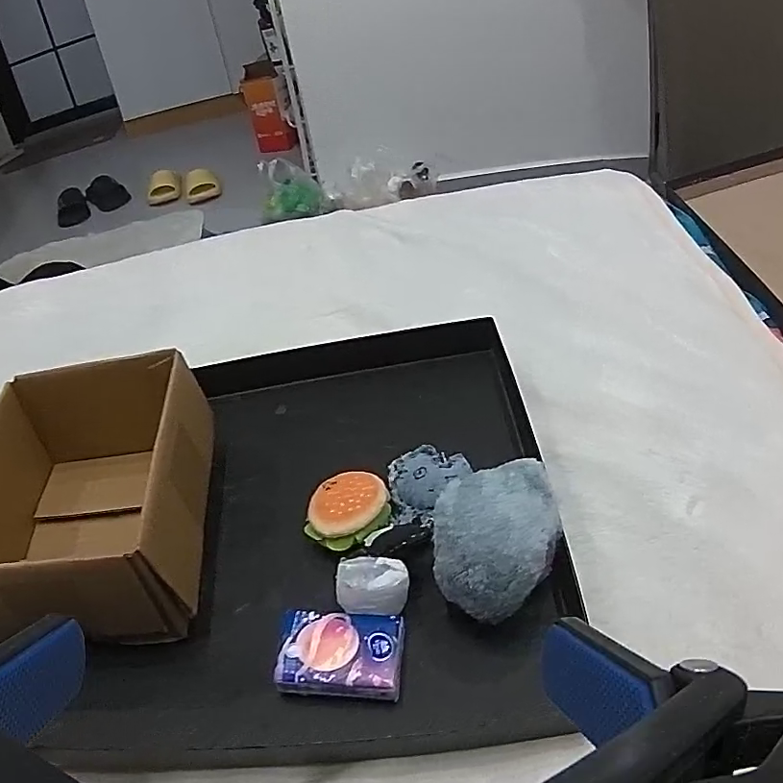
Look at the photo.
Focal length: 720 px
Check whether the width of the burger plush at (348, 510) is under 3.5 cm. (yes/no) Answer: no
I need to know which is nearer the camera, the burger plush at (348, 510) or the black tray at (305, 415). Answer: the burger plush
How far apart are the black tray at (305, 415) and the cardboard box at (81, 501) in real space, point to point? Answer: about 19 cm
